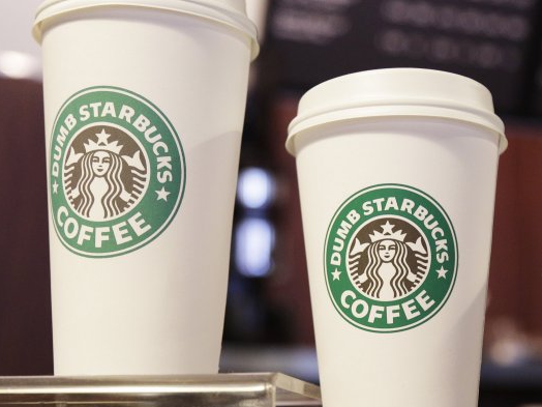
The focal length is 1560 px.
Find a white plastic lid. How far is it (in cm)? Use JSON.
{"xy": [396, 99], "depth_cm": 64.5}
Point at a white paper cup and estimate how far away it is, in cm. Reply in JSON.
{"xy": [398, 253], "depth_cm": 63.4}
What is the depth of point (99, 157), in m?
0.631
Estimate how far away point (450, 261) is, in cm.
64.5
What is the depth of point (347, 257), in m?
0.641
